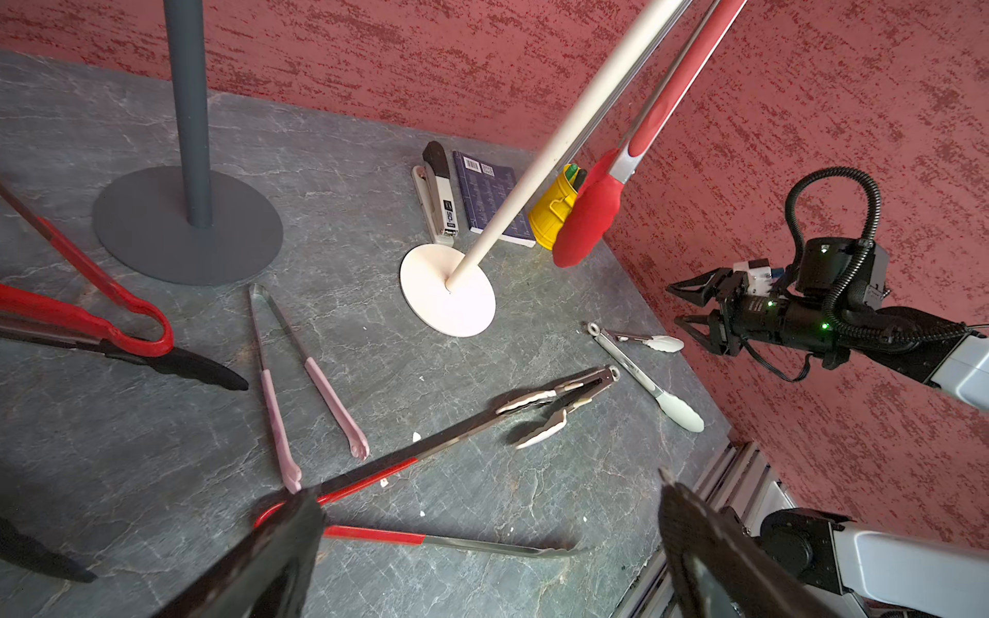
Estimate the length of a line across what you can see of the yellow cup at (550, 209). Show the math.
Physical span ≈ 11.2 cm
Edge pixels: (536, 239), (566, 179)
Span in pixels = √((566 − 536)² + (239 − 179)²) = 67 px
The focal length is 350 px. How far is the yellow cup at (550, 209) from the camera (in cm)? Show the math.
Distance from the camera = focal length × physical span / span in pixels = 350 × 11.2 / 67 = 58.5 cm
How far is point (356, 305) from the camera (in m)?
0.385
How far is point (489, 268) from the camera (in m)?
0.537
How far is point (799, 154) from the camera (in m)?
0.581
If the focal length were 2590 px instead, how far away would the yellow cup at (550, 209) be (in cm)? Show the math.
Distance from the camera = focal length × physical span / span in pixels = 2590 × 11.2 / 67 = 433.0 cm
